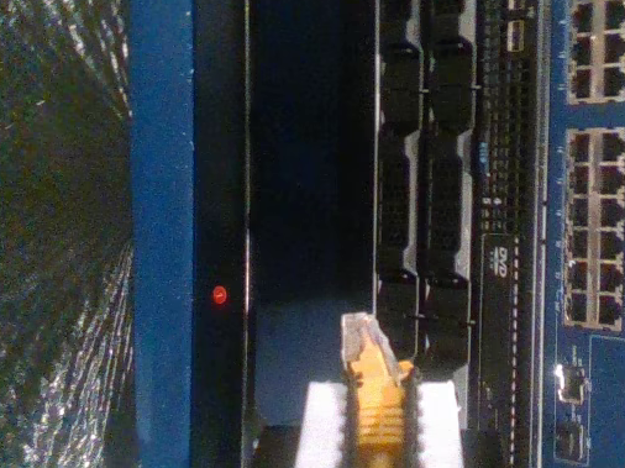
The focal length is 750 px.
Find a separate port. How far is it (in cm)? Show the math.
Location: (570, 432)
Opposite edges: (570, 421), (570, 461)
Size in pixels = 461 - 421 = 40 px
Real size ≈ 1.8 cm
Depth = focal length * real size / size in pixels = 750 * 1.8 / 40 = 33.8 cm
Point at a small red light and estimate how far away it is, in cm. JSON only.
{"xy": [219, 295], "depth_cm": 45.4}
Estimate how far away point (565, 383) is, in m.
0.343
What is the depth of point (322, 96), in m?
0.498
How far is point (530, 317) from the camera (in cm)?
34.0
